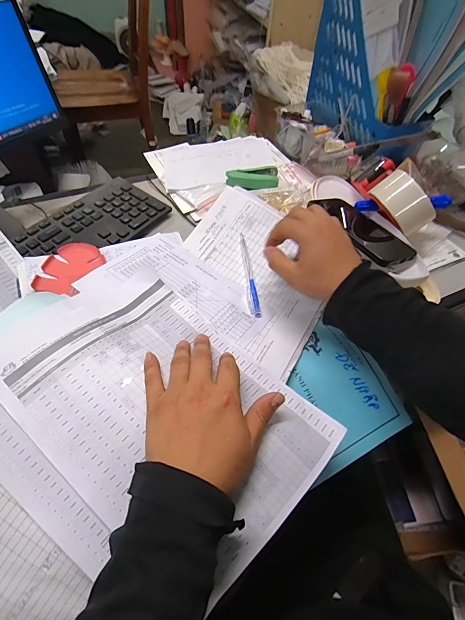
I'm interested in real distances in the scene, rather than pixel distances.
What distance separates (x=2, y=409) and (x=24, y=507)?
8.5 cm

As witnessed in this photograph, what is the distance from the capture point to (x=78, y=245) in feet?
1.477

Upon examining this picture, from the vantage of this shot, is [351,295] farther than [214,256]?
No

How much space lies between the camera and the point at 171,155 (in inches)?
25.07

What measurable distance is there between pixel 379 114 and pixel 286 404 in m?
0.509

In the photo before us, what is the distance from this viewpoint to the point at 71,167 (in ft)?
4.430

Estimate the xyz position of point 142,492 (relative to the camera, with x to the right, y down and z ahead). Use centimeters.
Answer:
(-6.6, 13.3, 23.8)

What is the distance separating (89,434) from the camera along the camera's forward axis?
0.966ft

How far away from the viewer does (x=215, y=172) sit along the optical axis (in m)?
0.595

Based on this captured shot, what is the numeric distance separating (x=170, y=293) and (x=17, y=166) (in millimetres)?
1075

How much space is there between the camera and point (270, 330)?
40.2 centimetres

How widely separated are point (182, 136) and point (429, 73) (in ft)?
5.932

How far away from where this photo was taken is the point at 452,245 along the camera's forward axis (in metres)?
0.523

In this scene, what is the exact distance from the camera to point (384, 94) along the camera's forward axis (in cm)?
50.7

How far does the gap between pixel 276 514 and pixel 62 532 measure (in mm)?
181

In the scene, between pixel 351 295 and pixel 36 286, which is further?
pixel 36 286

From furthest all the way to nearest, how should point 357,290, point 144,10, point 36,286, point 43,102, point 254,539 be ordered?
point 144,10 > point 43,102 > point 36,286 > point 357,290 > point 254,539

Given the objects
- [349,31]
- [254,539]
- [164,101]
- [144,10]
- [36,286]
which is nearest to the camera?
[254,539]

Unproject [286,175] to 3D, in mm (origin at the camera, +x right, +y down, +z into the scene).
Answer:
(98, -242, 587)

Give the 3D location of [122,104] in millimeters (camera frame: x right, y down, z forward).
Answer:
(-489, -915, 1456)

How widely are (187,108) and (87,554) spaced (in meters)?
2.286

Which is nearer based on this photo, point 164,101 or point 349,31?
point 349,31

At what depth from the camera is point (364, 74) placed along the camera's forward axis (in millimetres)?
542
